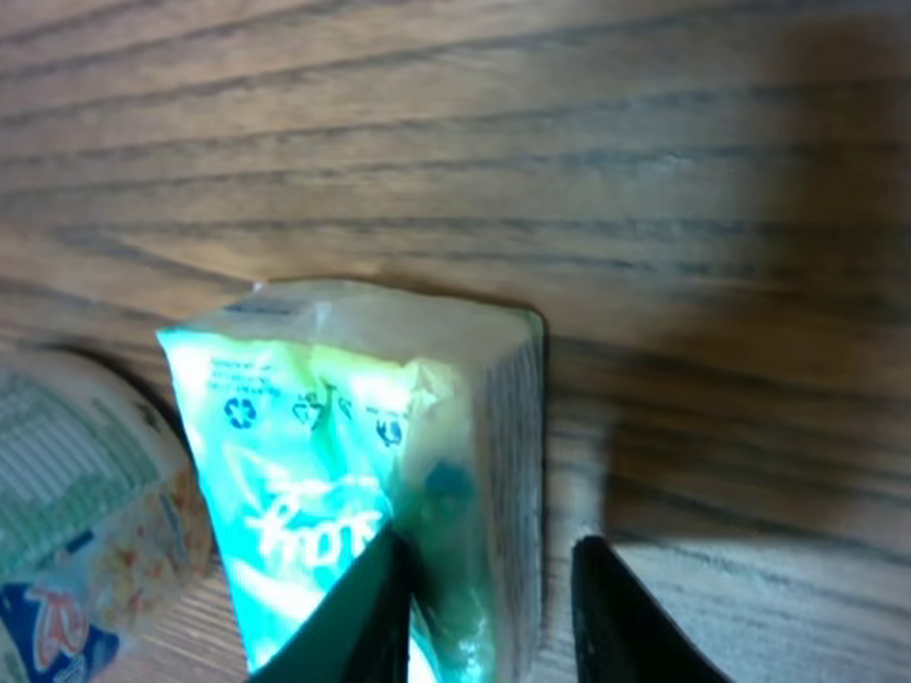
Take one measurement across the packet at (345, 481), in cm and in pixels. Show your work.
Actual size ≈ 5.5 cm
Opposite edges: (200, 481), (539, 481)
Size in pixels = 539 − 200 = 339 px
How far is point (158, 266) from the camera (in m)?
0.116
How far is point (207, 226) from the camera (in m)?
0.109
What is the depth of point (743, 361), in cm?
8.4
